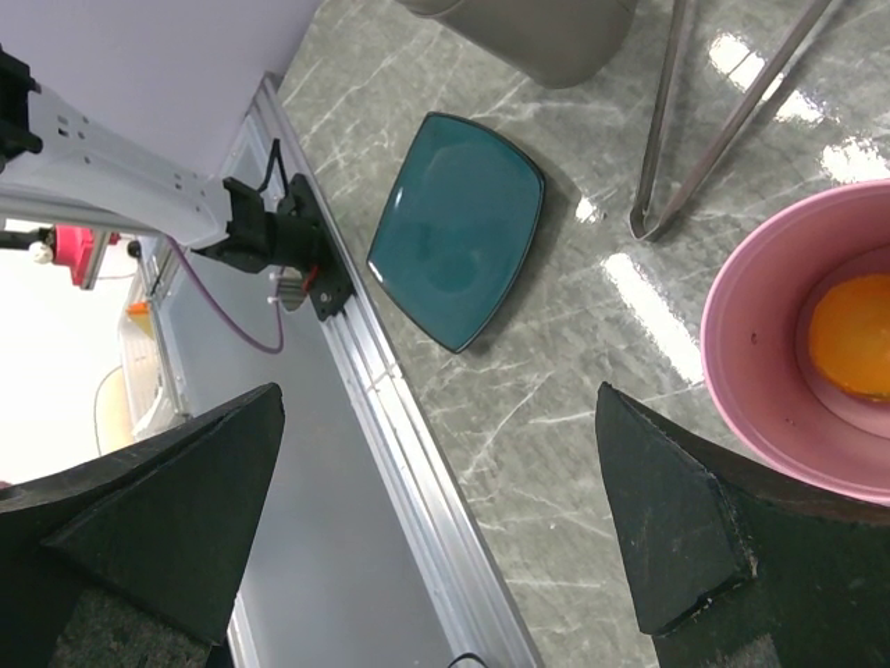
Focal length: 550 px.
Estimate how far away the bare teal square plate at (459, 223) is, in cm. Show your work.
Physical size ≈ 18.4 cm
Opposite edges: (416, 322), (496, 134)
Size in pixels = sqrt((496 - 416)^2 + (322 - 134)^2) = 204 px
Depth = focal length * physical size / size in pixels = 550 * 18.4 / 204 = 49.6 cm
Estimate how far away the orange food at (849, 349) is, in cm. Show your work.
Physical size ≈ 5.5 cm
Opposite edges: (849, 281), (849, 391)
Size in pixels = 391 - 281 = 110 px
Depth = focal length * physical size / size in pixels = 550 * 5.5 / 110 = 27.5 cm
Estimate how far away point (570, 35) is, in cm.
37.8
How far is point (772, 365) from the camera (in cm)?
27.4
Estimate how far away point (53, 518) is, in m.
0.07
